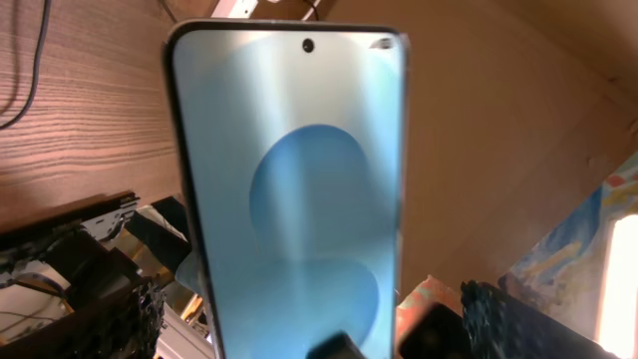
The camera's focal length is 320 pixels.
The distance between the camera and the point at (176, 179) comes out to 71.7 centimeters.
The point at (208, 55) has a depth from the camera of 7.5 centimeters.
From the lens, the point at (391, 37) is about 9.1 centimeters away.
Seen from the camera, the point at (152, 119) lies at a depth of 50.4 centimeters.
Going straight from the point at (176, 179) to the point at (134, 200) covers 12.6 centimeters.
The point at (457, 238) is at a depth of 84.7 centimeters.
